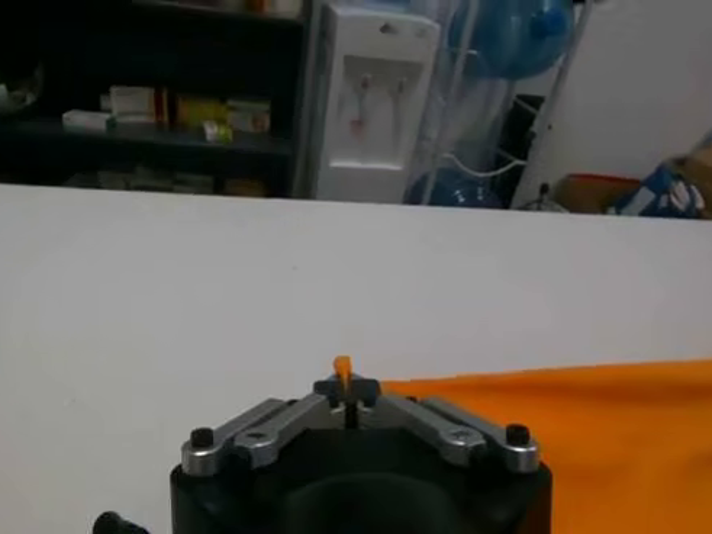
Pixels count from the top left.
Please tell me the depth of the surface at (350, 261) as seen from the camera.
0.403 m
Give the 3D distance separating the surface at (253, 347) and the surface at (9, 407).
0.135 m
Work out how far the surface at (250, 108) is from the camera's viewpoint.
1.564 m
Tell me the distance from the viewpoint to the surface at (335, 80).
1.330 m
How far is the surface at (9, 407) from me, looking through this camera?
0.233 m
